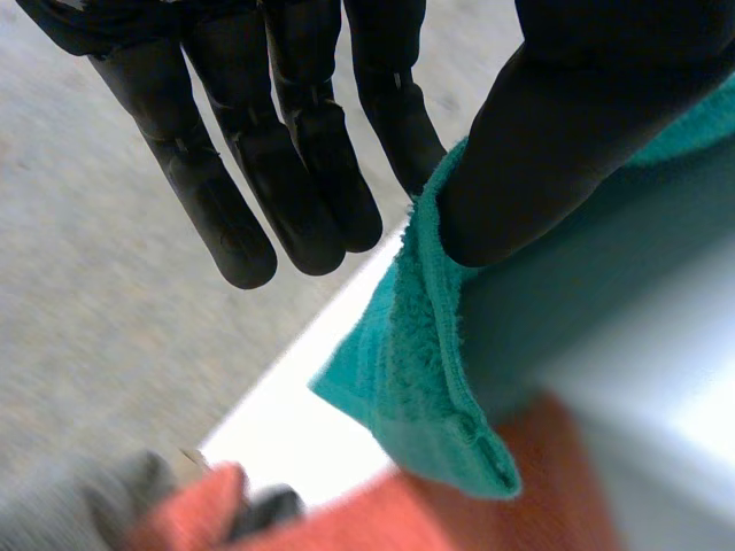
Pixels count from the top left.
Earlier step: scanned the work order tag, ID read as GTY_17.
<question>What's the camera's distance to the point at [664, 445] (m)?</question>
<answer>about 0.171 meters</answer>
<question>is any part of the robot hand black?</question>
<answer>yes, the fingers are black</answer>
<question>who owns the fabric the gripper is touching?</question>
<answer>can't tell from the photo</answer>
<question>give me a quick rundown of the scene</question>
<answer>A black robot hand has its thumb against a teal fuzzy cloth, which hangs over a white surface. Blurry orange-red and grey items sit along the bottom, and a speckled grey-beige floor or surface fills the left side.</answer>
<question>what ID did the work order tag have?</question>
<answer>GTY_17</answer>
